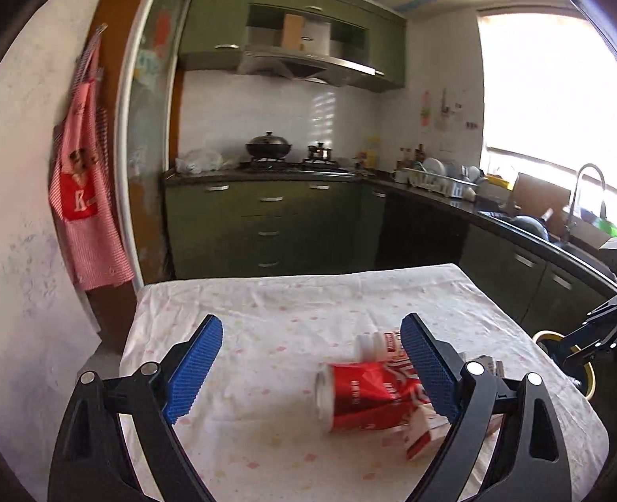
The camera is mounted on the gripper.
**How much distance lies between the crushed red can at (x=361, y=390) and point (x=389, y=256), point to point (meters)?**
approximately 1.320 meters

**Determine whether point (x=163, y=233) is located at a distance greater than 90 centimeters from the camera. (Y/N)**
Y

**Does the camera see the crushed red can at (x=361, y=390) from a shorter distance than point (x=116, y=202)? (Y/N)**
Y

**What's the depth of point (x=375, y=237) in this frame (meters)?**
approximately 1.524 meters

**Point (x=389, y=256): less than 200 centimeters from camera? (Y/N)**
Y

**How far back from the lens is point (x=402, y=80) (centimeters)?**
approximately 152.8 centimeters

